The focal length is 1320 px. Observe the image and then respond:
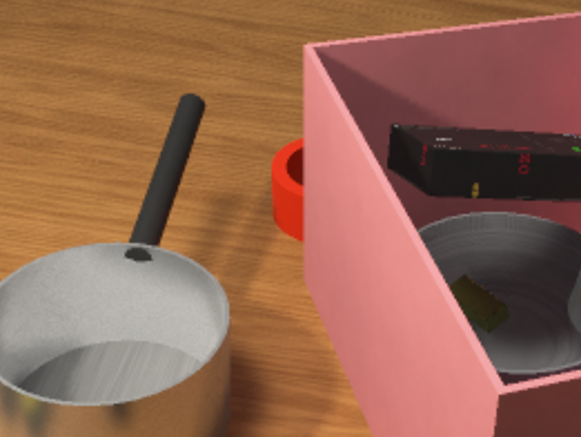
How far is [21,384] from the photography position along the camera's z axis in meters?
1.000

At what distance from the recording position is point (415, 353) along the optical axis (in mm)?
815

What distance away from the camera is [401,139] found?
3.056 ft

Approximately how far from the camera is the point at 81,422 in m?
0.862

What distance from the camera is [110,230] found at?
115.7 cm

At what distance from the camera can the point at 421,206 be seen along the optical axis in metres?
1.083

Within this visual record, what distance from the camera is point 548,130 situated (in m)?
1.071
